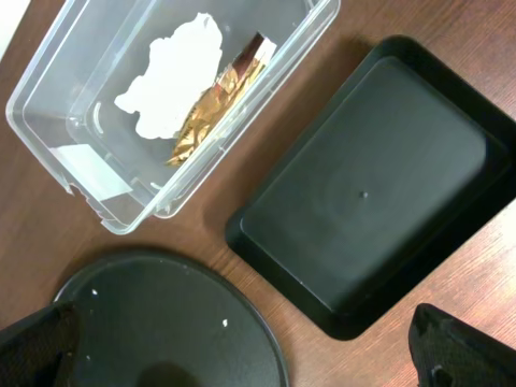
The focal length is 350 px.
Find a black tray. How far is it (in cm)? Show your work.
Location: (411, 160)
Edge pixels: (294, 302), (474, 90)
Size in pixels = √((474 - 294)² + (302 - 90)²) = 278 px
True size ≈ 28.2 cm
Distance from the camera = focal length · true size / size in pixels = 350 · 28.2 / 278 = 35.5 cm
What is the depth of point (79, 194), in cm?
47.8
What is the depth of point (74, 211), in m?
0.484
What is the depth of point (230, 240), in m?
0.413
